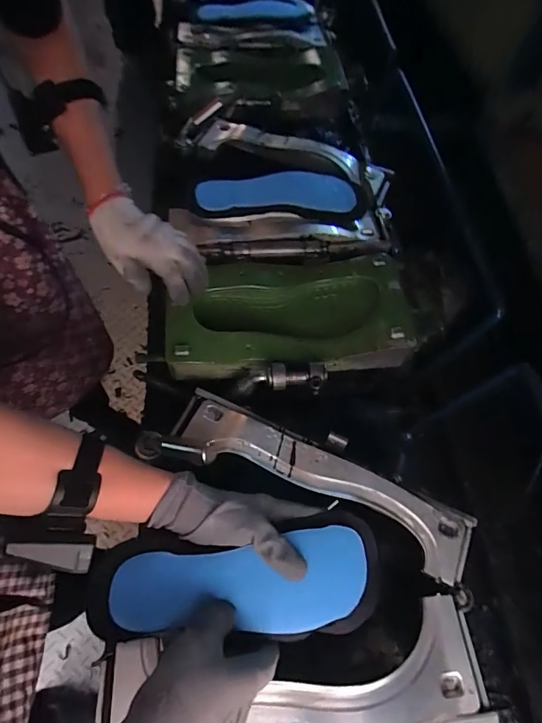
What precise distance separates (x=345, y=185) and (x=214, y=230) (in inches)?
8.99

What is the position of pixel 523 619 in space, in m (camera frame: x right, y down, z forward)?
(0.755, 0.770, 1.238)

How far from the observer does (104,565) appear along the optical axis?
2.373ft

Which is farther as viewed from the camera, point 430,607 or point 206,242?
point 206,242

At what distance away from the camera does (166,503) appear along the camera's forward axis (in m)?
0.408

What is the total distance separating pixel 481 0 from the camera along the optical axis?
43.56 inches

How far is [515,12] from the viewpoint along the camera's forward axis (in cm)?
115.1

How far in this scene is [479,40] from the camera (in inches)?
47.83

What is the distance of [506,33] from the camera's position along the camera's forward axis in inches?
47.16

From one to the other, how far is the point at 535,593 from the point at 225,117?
1.522m

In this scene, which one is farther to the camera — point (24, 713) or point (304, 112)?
point (304, 112)

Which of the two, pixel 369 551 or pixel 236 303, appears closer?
pixel 369 551

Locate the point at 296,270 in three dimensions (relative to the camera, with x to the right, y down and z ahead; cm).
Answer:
(3.9, -14.0, 63.7)

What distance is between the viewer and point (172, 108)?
1105 millimetres

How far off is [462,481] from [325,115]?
2.707 ft

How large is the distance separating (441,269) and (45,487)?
1.344 metres

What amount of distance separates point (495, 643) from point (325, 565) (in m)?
0.332

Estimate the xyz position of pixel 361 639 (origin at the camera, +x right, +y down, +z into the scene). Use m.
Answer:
(0.118, 0.360, 0.538)

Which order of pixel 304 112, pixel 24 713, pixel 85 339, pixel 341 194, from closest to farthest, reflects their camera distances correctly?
pixel 24 713 → pixel 341 194 → pixel 85 339 → pixel 304 112

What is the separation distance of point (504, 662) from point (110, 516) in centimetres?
55.6

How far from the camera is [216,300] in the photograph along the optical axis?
61.1 cm

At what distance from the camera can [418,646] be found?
1.355ft

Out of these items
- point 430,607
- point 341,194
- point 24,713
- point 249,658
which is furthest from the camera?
point 341,194
